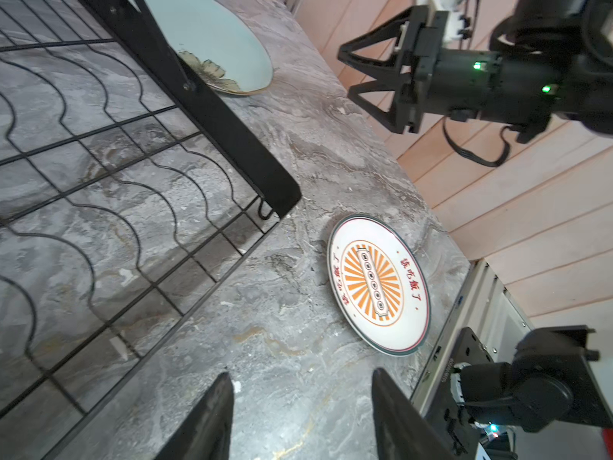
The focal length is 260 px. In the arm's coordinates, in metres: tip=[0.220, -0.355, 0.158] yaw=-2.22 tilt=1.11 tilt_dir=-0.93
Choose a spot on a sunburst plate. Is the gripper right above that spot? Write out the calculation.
Sunburst plate: at (377, 286)
Where the gripper would land: (208, 404)
Error right in the picture ≈ 0.199 m
Error up in the picture ≈ 0.127 m
Picture right, in the arm's axes = (cos(yaw), sin(yaw)) = (cos(-2.22), sin(-2.22)) = (-0.605, -0.797)
Picture up, in the arm's axes = (-sin(yaw), cos(yaw)) = (0.797, -0.605)
Move = error right × picture right + error up × picture up = 0.199 × (-0.605, -0.797) + 0.127 × (0.797, -0.605) = (-0.019, -0.235) m
New position = tip + move = (0.220, -0.355) + (-0.019, -0.235) = (0.201, -0.590) m
Distance to move = √((-0.019)² + (-0.235)²) = 0.236 m
Lined up (within 0.02 m)? 0.236 ≥ 0.02, so no
